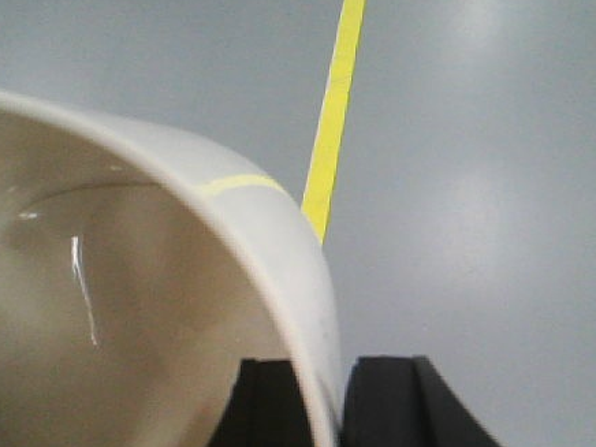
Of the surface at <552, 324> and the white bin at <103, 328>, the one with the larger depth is the surface at <552, 324>.
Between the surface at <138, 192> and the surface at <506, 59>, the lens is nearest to the surface at <138, 192>.
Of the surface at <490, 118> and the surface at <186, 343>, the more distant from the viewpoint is the surface at <490, 118>.
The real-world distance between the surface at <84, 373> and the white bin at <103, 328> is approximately 1.4cm.
